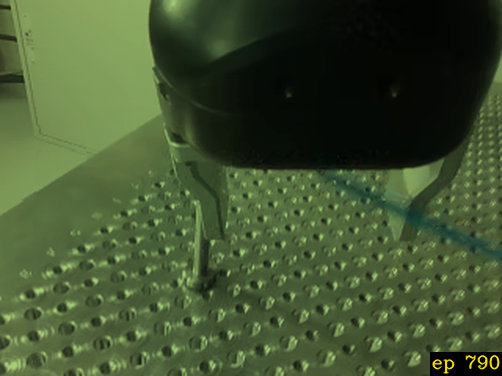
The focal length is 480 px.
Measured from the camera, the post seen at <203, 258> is 10 inches away.
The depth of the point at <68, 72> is 60 inches.
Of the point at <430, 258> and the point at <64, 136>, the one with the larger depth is the point at <64, 136>.
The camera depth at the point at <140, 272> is 11 inches.
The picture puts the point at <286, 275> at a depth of 11 inches.
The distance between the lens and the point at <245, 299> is 10 inches.
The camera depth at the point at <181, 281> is 11 inches.
